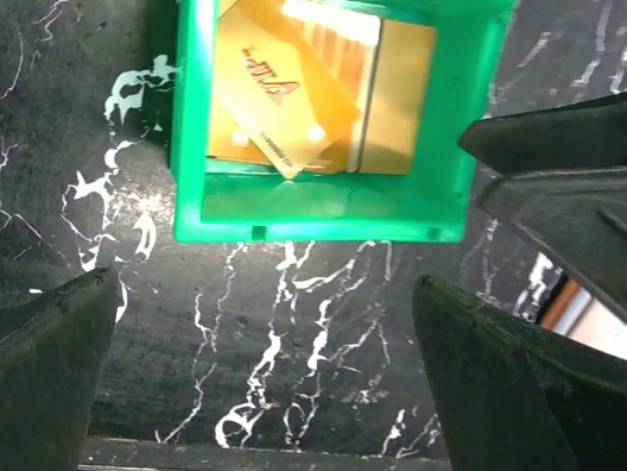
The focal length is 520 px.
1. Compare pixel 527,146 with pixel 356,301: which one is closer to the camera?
Pixel 527,146.
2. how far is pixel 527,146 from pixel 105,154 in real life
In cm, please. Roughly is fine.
20 centimeters.
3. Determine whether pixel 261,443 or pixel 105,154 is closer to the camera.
Pixel 105,154.
